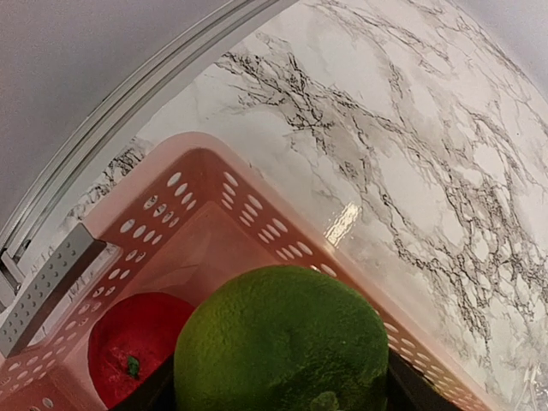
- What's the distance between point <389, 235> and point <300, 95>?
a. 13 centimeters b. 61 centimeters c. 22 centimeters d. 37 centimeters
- a
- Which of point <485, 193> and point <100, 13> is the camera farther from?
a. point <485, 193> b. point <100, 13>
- a
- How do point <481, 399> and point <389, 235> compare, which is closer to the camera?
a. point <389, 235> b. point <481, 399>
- b
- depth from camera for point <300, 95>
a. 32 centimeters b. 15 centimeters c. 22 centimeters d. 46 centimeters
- c
